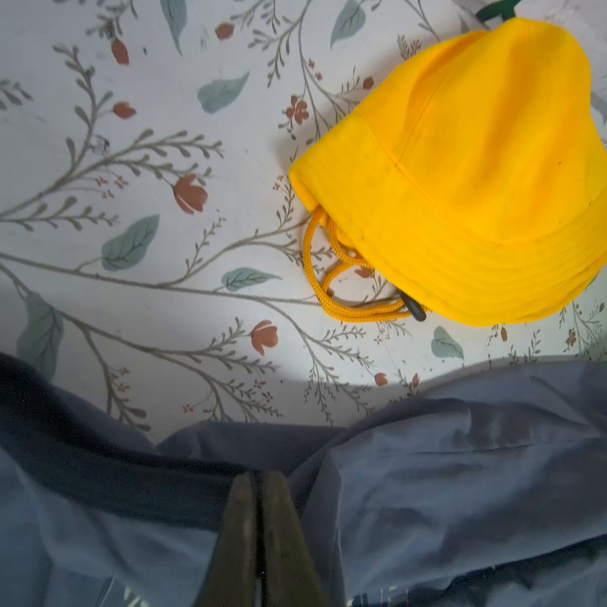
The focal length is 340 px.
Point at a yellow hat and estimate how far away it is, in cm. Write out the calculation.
Pixel: (474, 173)
Opposite edges: (411, 58), (500, 323)
Size in the image = sqrt((500 - 411)^2 + (323 - 58)^2) = 280 px
Physical size: about 15.6 cm
Distance = focal length * physical size / size in the image = 340 * 15.6 / 280 = 18.9 cm
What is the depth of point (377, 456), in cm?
18.1
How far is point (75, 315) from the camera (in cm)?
13.9
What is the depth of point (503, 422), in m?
0.219
